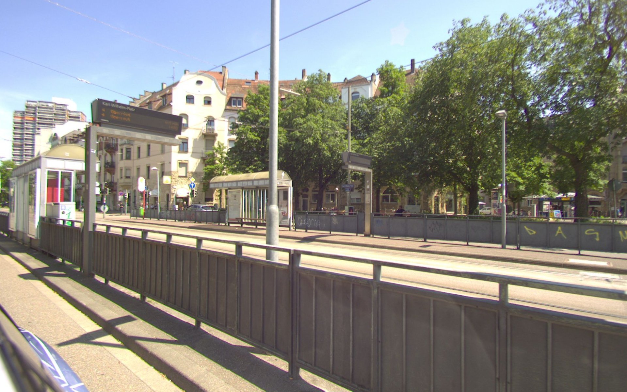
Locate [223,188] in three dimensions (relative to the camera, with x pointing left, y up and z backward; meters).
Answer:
(4.58, 0.35, -17.60)

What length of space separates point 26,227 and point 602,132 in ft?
75.4

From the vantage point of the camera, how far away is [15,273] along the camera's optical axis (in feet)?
22.3

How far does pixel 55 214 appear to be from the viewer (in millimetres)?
7895

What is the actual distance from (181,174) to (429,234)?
138 feet

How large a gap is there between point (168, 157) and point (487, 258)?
4617 centimetres

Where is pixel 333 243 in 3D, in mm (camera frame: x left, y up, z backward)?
(-912, -1723, -11921)

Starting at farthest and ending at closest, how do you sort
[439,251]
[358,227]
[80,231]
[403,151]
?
[403,151], [358,227], [439,251], [80,231]

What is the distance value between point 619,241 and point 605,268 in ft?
6.39

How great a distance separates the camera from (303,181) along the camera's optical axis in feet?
115

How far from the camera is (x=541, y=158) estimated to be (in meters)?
17.6

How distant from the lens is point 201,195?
4738 centimetres

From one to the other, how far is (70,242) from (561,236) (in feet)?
40.0

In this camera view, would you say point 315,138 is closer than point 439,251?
No

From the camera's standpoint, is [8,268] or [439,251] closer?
[8,268]

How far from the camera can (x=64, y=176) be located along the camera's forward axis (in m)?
11.4

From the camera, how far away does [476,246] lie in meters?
10.5

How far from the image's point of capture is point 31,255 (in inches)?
335

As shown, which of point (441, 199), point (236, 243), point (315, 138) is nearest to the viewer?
point (236, 243)

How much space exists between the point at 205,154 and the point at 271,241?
34074mm

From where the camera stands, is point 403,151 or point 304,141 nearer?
point 403,151

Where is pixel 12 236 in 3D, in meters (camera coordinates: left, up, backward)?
(10.73, -1.48, -11.79)

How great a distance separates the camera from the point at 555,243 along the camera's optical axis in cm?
923
